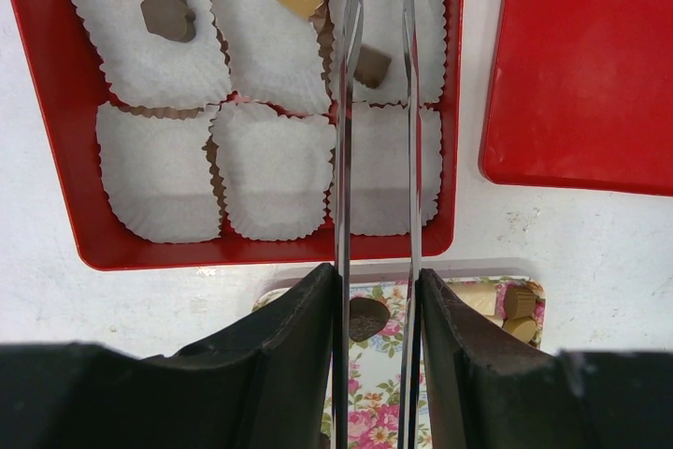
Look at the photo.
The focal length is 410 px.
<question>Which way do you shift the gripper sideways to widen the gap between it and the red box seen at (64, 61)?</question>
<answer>Right</answer>
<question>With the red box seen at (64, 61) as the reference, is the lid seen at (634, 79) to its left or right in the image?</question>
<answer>Right</answer>
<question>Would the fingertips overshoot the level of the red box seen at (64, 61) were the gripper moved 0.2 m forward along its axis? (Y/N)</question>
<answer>Y</answer>
